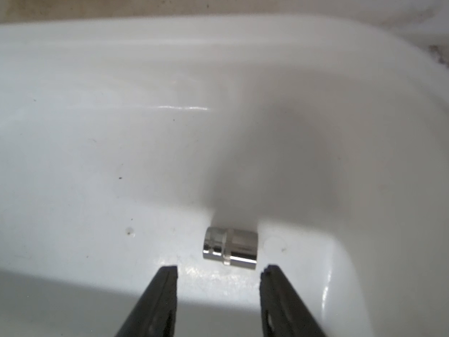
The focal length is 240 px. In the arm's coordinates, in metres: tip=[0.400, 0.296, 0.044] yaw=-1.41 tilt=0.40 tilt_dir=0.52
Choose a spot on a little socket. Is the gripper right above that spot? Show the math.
Little socket: pixel (230, 247)
Spot straight below the gripper: (220, 251)
Gap right in the image ≈ 0.006 m
Gap up in the image ≈ 0.003 m
Image right, in the arm's axes = (cos(yaw), sin(yaw)) = (cos(-1.41), sin(-1.41)) = (0.160, -0.987)
Image up, in the arm's axes = (-sin(yaw), cos(yaw)) = (0.987, 0.160)
Move = gap right * image right + gap up * image up = 0.006 * (0.160, -0.987) + 0.003 * (0.987, 0.160) = (0.004, -0.005) m
Target = tip + move = (0.400, 0.296) + (0.004, -0.005) = (0.404, 0.291) m
Length of the move = sqrt(0.004^2 + (-0.005)^2) = 0.006 m
Lined up (within 0.02 m)? 0.006 < 0.02, so yes
